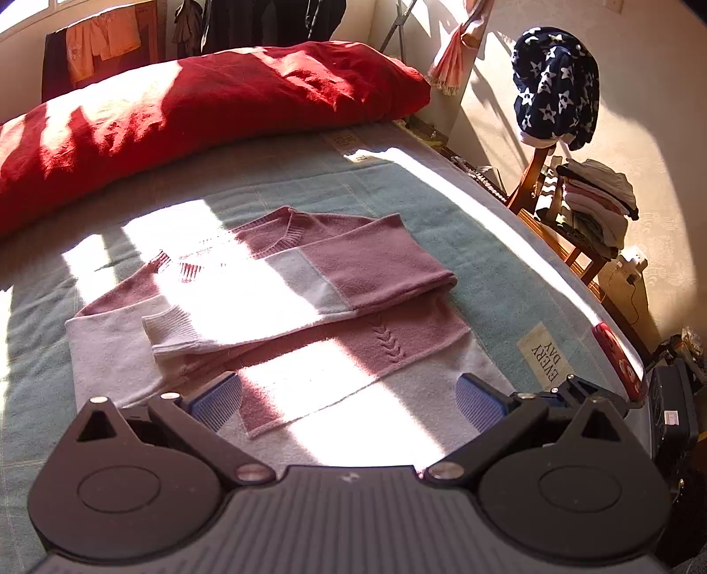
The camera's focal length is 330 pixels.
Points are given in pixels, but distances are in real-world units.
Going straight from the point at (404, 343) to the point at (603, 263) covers 95 centimeters.
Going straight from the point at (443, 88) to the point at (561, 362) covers 188 centimeters.
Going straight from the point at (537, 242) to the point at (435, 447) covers 50 centimeters.
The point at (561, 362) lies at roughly 40 centimeters from the camera.
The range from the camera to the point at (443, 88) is 165 centimeters.
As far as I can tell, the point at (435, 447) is 30 centimeters from the camera.
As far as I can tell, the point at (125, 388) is 27 centimeters from the camera.
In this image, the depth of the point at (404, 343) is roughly 37 centimeters.
